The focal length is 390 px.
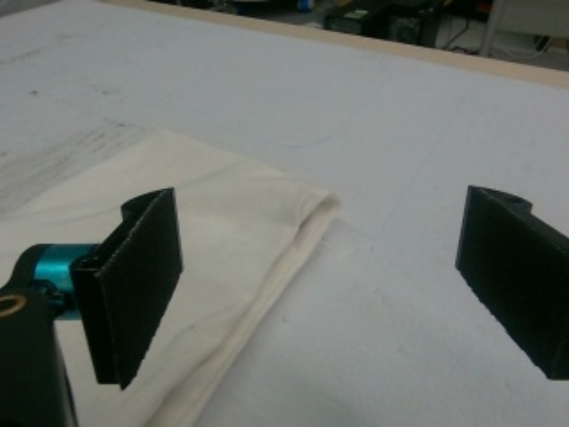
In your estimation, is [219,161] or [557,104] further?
[557,104]

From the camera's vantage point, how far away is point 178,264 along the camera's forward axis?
0.369 ft

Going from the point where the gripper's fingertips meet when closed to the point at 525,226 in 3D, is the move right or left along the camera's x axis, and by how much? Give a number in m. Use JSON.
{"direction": "right", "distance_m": 0.042}

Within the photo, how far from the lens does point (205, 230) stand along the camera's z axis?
22.6 centimetres

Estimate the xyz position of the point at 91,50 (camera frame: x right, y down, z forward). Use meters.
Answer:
(-0.233, -0.197, 0.463)

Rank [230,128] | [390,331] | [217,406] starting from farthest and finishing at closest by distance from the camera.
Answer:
1. [230,128]
2. [390,331]
3. [217,406]

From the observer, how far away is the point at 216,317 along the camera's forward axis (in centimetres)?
18.3

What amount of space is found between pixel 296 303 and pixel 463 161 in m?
0.161

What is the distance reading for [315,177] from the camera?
260 millimetres

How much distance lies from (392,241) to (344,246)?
0.089 feet

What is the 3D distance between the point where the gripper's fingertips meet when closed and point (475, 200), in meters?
0.044

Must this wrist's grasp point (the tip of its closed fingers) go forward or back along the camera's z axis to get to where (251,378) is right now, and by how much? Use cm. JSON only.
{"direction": "forward", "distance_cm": 4.9}

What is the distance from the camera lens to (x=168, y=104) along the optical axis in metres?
0.348

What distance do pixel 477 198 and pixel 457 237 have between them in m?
0.128

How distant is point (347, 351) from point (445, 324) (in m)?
0.047

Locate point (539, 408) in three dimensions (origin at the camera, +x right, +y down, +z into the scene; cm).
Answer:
(9.8, 7.5, 14.9)

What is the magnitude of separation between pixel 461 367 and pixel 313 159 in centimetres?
16.2

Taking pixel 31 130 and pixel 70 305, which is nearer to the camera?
pixel 70 305

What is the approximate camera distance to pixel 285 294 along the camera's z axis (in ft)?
0.629

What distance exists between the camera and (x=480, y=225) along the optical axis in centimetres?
9.6

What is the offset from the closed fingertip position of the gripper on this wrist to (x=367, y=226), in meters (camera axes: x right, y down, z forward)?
(0.040, 0.001, 0.111)

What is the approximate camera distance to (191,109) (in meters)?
0.338

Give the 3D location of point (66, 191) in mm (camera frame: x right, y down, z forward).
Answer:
(-144, -15, 254)

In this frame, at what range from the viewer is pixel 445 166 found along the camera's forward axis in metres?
0.262

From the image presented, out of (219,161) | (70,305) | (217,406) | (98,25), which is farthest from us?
(98,25)

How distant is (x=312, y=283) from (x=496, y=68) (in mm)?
312

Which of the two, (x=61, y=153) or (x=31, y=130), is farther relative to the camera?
(x=31, y=130)
